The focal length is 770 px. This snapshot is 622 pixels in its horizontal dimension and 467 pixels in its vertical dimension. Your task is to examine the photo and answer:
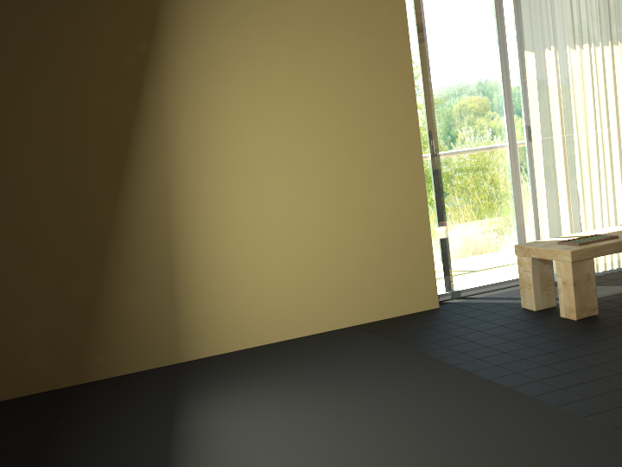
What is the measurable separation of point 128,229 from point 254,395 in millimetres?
1298

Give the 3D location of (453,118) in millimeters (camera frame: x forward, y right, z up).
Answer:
(5306, 983, 788)

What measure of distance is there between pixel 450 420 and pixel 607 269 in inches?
118

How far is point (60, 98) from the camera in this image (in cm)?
420

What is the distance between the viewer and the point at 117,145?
4322mm

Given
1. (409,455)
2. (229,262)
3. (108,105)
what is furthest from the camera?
(229,262)

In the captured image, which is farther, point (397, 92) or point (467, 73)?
point (467, 73)

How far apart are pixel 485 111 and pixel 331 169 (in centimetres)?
132

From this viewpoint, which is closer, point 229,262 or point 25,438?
point 25,438

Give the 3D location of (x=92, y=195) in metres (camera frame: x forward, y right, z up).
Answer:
(4.29, -1.23, 0.21)

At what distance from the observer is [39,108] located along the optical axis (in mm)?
4162

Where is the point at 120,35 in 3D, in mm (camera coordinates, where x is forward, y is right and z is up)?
(4300, -1076, 1114)

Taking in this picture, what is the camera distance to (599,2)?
544 centimetres

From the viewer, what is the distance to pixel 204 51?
4478mm

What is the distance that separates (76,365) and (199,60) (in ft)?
6.20

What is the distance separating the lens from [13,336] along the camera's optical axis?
4.17 meters

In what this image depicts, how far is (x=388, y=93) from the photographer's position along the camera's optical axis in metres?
4.93

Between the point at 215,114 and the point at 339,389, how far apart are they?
183 cm

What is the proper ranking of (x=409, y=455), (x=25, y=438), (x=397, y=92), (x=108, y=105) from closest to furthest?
(x=409, y=455) < (x=25, y=438) < (x=108, y=105) < (x=397, y=92)

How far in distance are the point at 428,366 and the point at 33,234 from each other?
7.36 feet

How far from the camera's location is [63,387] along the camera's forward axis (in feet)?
14.1

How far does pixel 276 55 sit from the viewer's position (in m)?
4.64
